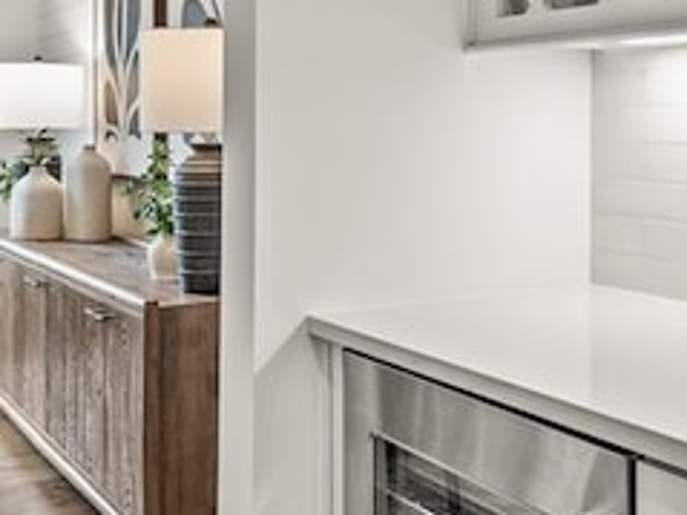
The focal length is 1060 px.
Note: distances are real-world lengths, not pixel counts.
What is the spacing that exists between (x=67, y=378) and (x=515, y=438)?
238cm

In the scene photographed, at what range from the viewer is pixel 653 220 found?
6.15 feet

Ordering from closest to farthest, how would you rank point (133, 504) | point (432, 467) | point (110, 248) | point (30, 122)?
point (432, 467) < point (133, 504) < point (110, 248) < point (30, 122)

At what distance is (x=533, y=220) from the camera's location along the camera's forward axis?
1.93 meters

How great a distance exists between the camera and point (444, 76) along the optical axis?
1.81 meters

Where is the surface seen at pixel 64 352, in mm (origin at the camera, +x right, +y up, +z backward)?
(-893, -298, -3478)

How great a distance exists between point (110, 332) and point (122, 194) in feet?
4.52

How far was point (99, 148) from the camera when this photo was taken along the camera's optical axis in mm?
4865

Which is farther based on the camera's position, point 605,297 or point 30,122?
point 30,122

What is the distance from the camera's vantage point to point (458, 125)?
183 cm

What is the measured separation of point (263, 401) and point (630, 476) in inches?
27.8

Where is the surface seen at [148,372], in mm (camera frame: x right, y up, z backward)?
(-499, -289, -2773)

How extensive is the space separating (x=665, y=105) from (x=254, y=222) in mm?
748

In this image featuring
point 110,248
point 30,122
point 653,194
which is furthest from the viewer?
point 30,122

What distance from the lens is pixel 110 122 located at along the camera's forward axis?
468 cm

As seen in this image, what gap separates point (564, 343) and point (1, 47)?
4.86 meters

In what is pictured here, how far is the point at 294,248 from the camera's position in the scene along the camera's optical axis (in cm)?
170

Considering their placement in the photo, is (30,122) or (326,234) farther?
(30,122)

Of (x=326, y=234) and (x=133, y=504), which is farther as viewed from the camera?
(x=133, y=504)

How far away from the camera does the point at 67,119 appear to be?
193 inches

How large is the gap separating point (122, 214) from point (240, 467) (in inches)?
109

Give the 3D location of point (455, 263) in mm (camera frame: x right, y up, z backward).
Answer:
(196, -8, -1854)

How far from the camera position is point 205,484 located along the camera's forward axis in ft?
9.49
